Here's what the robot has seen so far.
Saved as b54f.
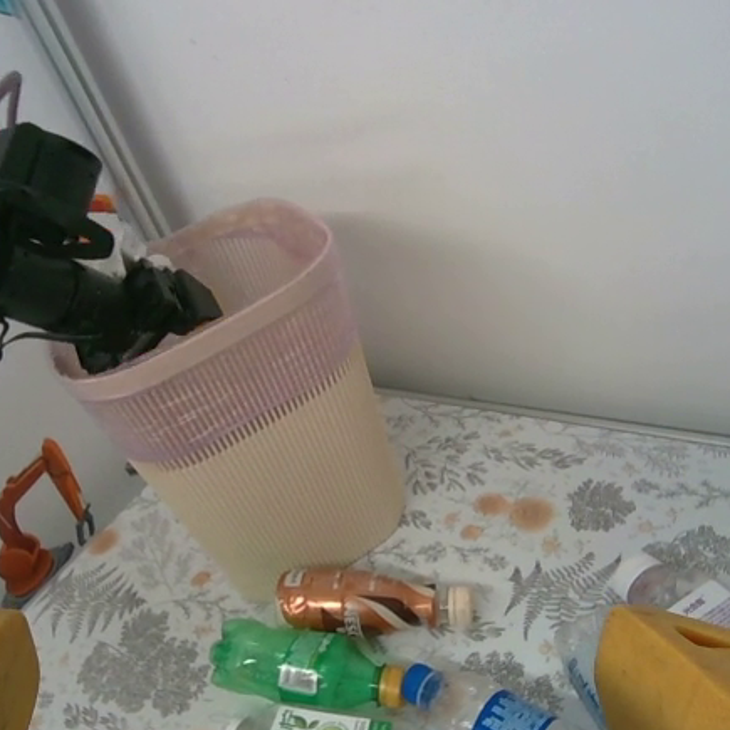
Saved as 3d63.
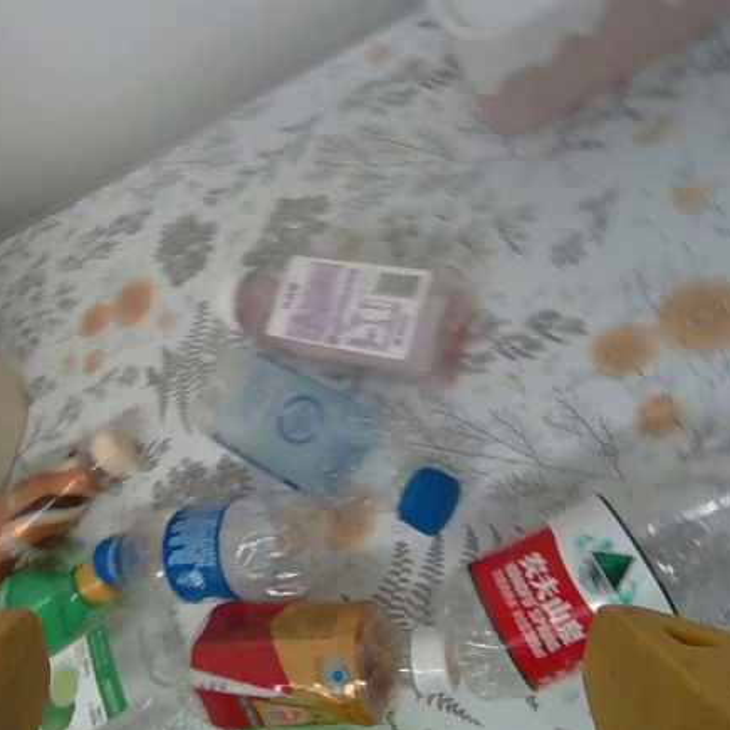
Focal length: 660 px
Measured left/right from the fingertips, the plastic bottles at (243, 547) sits 3.6 cm left.
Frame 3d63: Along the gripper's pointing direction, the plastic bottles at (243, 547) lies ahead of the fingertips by 20.7 cm.
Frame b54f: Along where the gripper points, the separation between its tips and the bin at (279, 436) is 40.2 cm.
